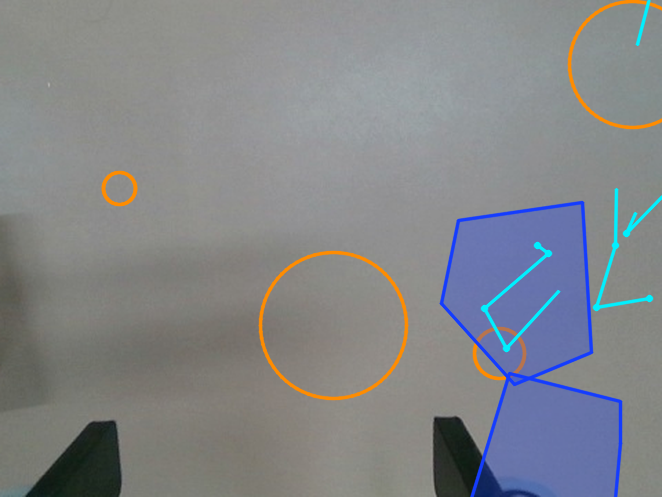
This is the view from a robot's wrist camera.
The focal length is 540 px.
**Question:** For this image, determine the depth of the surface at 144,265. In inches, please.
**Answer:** 26.2 inches

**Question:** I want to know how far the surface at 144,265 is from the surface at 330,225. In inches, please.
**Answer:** 9.5 inches

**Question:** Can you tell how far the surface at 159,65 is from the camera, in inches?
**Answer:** 24.6 inches

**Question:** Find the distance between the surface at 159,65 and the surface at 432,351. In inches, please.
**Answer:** 19.4 inches

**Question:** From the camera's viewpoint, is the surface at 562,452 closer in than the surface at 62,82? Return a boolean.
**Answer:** false

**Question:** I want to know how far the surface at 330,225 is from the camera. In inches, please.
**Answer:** 26.3 inches

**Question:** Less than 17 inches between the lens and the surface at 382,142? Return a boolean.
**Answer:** false

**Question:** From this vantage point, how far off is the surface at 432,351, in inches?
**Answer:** 27.6 inches

